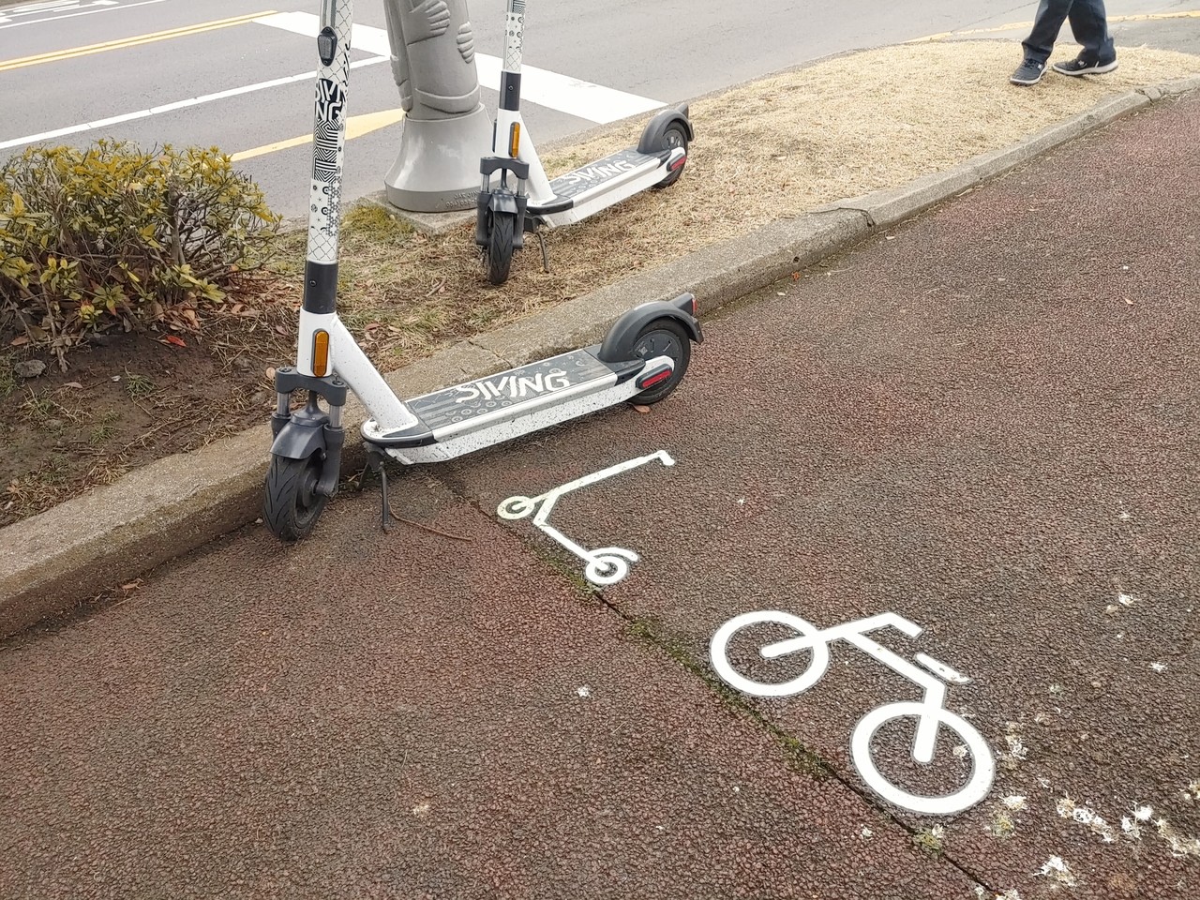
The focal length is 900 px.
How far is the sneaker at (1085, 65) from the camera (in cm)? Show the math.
Edges: (1052, 69), (1117, 62)
Real span parallel to the image plane ≈ 31.2 cm
Span in the image = √((1117 - 1052)² + (69 - 62)²) = 65 px
Depth = focal length × real span / span in the image = 900 × 31.2 / 65 = 432.0 cm
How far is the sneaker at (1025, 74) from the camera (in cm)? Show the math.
Edges: (1012, 73), (1045, 73)
Real span parallel to the image plane ≈ 15.3 cm
Span in the image = 1045 - 1012 = 33 px
Depth = focal length × real span / span in the image = 900 × 15.3 / 33 = 417.3 cm
